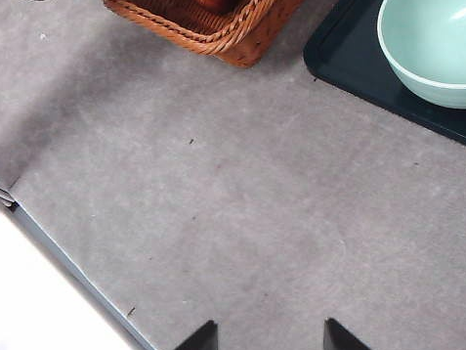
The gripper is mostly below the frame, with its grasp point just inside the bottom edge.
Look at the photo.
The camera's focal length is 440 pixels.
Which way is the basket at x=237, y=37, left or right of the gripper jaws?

Hmm, left.

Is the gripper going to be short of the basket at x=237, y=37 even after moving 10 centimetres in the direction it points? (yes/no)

yes

